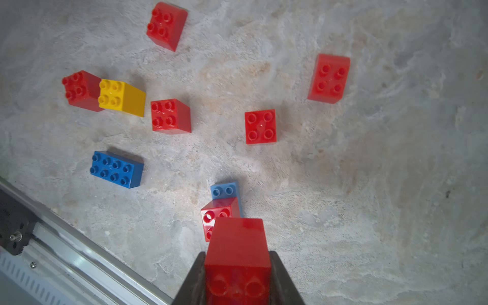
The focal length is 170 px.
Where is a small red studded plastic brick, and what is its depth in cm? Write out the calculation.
Position in the image: (170, 112)
Opposite edges: (152, 118), (190, 115)
Span in the image = √((190 − 152)² + (118 − 115)²) = 38 px
Physical span ≈ 4.5 cm
Distance from the camera = focal length × physical span ÷ span in the image = 170 × 4.5 ÷ 38 = 20.1 cm
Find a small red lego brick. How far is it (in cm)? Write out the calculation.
Position in the image: (329, 79)
Opposite edges: (313, 74), (345, 82)
Span in the image = √((345 − 313)² + (82 − 74)²) = 33 px
Physical span ≈ 3.4 cm
Distance from the camera = focal length × physical span ÷ span in the image = 170 × 3.4 ÷ 33 = 17.5 cm
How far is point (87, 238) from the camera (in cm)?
26.7
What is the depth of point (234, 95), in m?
0.219
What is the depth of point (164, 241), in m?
0.244
